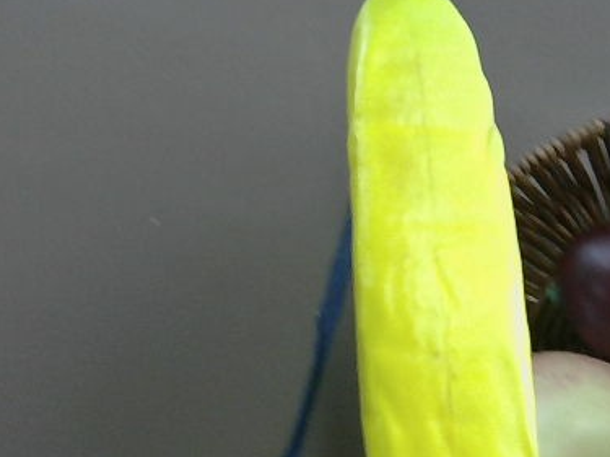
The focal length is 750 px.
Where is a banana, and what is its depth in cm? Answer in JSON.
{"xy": [446, 400], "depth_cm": 12.3}
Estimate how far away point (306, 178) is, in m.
0.350
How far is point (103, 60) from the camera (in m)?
0.379
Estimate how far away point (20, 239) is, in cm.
37.5
